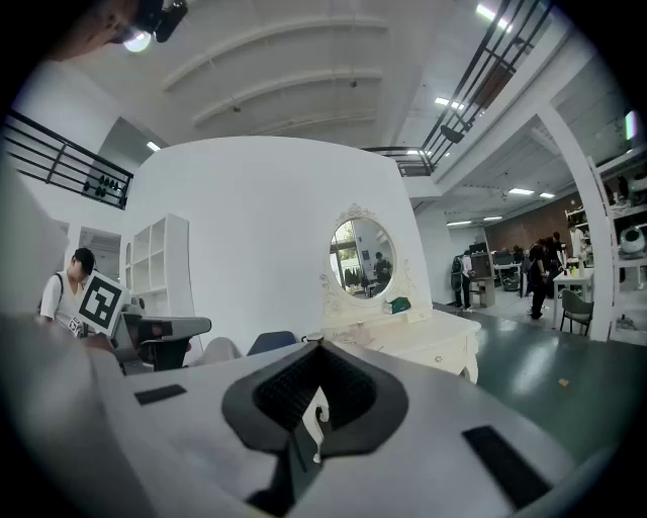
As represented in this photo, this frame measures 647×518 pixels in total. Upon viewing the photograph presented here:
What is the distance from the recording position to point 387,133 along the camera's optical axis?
11.238 feet

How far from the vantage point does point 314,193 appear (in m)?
1.06

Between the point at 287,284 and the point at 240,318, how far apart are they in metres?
0.46

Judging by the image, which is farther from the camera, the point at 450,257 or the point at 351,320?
the point at 450,257

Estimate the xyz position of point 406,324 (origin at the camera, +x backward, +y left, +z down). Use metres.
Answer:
(-0.848, -0.516, 0.374)

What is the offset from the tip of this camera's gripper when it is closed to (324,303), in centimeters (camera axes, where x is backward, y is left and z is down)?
(-89.3, -0.7, 20.6)

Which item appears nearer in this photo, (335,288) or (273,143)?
(335,288)

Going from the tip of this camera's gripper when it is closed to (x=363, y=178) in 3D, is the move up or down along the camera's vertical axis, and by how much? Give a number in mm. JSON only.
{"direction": "up", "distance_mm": 705}

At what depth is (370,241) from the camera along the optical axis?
3.410 ft

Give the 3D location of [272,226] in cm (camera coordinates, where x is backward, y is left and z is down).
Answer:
(-105.6, 37.3, -27.5)

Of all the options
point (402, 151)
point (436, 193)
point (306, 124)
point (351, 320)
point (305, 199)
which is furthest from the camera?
point (306, 124)

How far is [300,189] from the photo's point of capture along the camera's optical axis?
1.07 m

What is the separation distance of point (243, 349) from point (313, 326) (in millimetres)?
602

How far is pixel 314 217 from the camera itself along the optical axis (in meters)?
1.04

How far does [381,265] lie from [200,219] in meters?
1.54

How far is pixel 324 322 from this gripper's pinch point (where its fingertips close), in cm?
92.8

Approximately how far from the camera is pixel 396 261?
0.97m

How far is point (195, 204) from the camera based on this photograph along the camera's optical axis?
3.656 feet

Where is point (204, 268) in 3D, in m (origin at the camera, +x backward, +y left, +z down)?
(-1.063, 0.974, 0.036)

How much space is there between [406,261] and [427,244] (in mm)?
3474

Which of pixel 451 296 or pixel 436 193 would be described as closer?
pixel 436 193

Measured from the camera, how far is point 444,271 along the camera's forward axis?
11.497 feet

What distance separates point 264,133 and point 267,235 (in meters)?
4.32

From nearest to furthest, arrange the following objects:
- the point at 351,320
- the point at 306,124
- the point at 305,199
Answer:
the point at 351,320 → the point at 305,199 → the point at 306,124

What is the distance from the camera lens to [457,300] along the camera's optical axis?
3103mm

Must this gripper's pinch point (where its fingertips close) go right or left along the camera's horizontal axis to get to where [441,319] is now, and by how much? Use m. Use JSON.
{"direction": "right", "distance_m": 0.719}

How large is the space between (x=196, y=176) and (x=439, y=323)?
7.613 feet
